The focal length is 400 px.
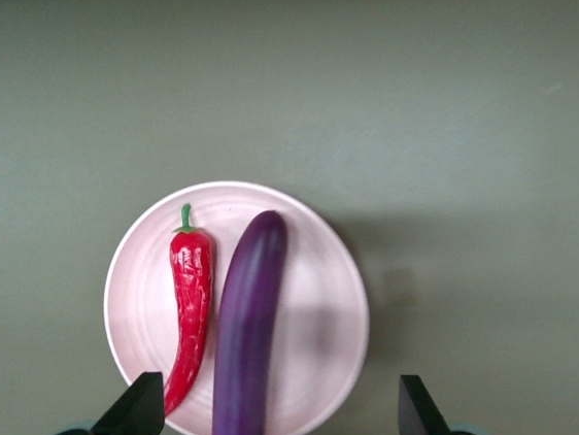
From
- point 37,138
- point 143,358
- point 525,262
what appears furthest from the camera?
point 37,138

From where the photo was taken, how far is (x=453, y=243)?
277 millimetres

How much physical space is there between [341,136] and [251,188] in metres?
0.075

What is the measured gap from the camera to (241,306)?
266mm

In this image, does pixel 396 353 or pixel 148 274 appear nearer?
pixel 396 353

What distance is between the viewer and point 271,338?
0.928 ft

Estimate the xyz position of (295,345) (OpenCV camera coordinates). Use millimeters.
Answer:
(4, 97, 297)

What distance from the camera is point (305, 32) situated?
0.960ft

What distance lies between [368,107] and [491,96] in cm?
8.4

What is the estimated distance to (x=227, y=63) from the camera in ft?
0.998

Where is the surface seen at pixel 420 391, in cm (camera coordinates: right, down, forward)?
(4.4, 5.8, 13.0)

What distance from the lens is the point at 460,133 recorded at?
27.3cm

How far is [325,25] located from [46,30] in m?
0.223

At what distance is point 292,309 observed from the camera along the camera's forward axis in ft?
0.973

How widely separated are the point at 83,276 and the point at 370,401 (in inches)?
9.88

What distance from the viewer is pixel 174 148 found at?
1.030 feet

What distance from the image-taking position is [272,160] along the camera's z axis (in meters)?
0.300

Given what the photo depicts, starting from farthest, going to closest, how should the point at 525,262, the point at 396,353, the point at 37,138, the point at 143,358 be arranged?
the point at 37,138
the point at 143,358
the point at 396,353
the point at 525,262

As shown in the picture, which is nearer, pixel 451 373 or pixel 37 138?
pixel 451 373

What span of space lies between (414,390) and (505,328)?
0.599 feet

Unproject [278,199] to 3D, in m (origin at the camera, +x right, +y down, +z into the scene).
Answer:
(-0.007, -0.012, 0.278)

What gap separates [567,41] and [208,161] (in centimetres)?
26.2

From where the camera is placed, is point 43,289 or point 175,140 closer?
point 175,140
